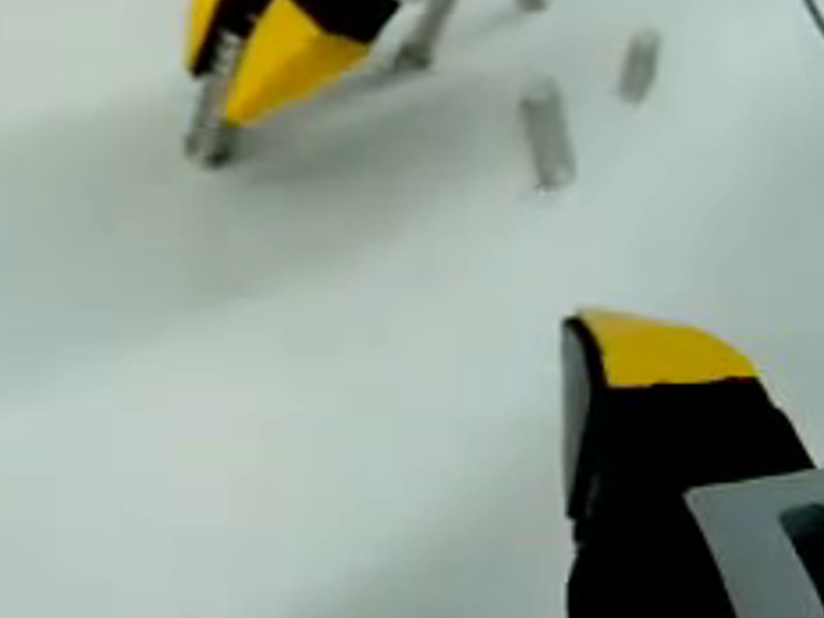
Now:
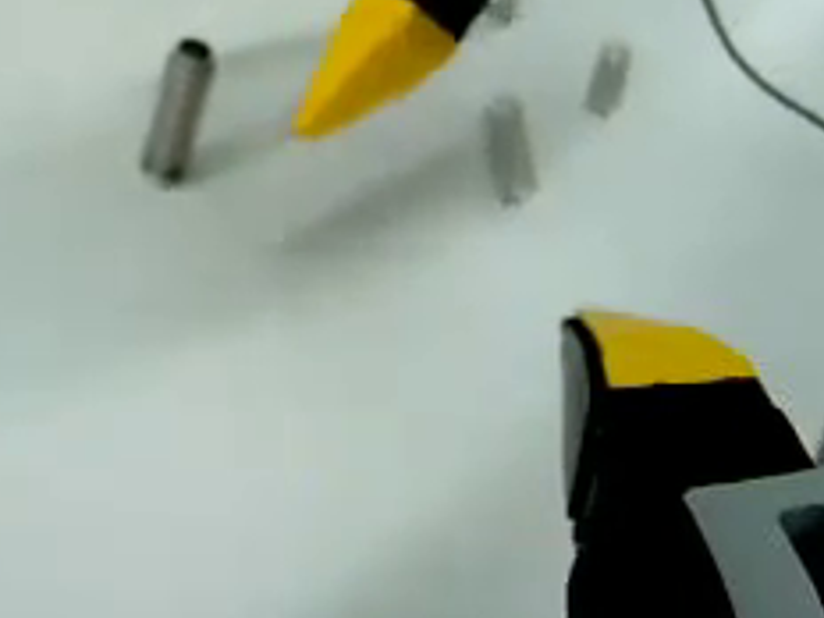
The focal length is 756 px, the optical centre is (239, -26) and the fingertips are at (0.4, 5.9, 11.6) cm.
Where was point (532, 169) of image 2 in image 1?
[570, 153]
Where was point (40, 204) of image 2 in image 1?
[51, 197]
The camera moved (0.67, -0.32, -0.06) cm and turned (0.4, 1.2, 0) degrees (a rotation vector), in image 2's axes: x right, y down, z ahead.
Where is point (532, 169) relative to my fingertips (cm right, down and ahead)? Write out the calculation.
Match in image 1: (570, 153)
Lens distortion: too large to triangulate
Depth ≈ 29.3 cm
Right of the camera ≈ 12.3 cm
Down from the camera ≈ 8.2 cm
From the fingertips = (right, down, depth) - fingertips = (12.3, 8.2, 29.3) - (0.4, 5.9, 11.6) = (11.9, 2.3, 17.7) cm
Between the fingers? no
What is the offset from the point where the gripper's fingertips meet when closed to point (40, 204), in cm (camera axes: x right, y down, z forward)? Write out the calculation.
Match in image 1: (51, 197)
Lens distortion: too large to triangulate
Depth ≈ 23.5 cm
Right of the camera ≈ -6.5 cm
Down from the camera ≈ 7.6 cm
From the fingertips = (right, down, depth) - fingertips = (-6.5, 7.6, 23.5) - (0.4, 5.9, 11.6) = (-6.9, 1.7, 11.9) cm
Between the fingers? no
